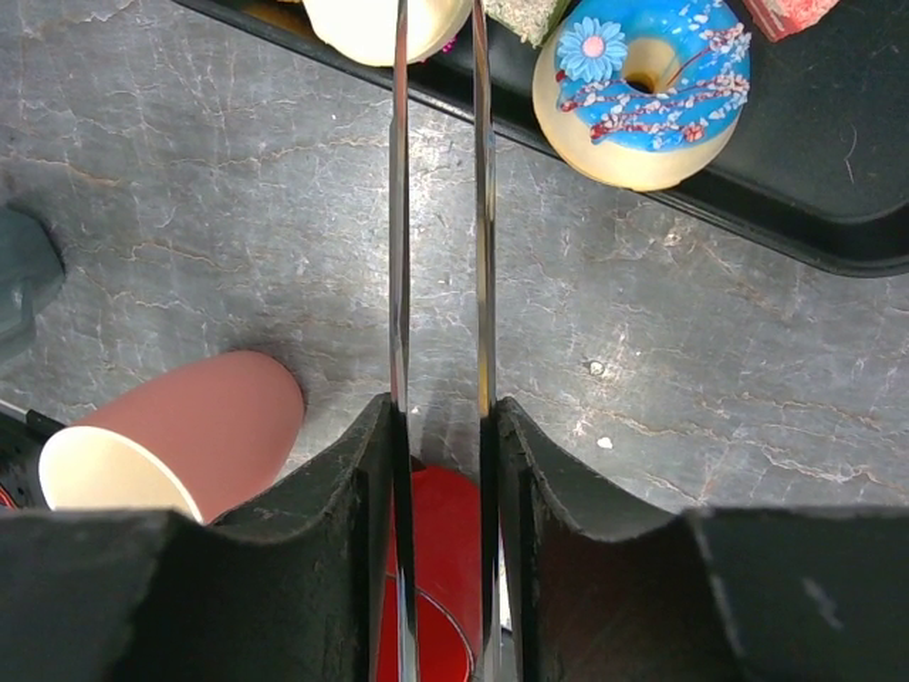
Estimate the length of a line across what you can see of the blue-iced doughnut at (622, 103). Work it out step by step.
Physical size ~ 6.7 cm
Edges: (533, 95), (746, 95)
Apparent size = 746 - 533 = 213 px
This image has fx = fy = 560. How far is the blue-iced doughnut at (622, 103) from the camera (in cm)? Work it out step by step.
Depth = focal length * physical size / apparent size = 560 * 6.7 / 213 = 17.6 cm
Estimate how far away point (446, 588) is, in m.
0.237
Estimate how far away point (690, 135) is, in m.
0.170
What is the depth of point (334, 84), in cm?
24.2
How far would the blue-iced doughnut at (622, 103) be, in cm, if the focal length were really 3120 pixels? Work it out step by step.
Depth = focal length * physical size / apparent size = 3120 * 6.7 / 213 = 98.1 cm
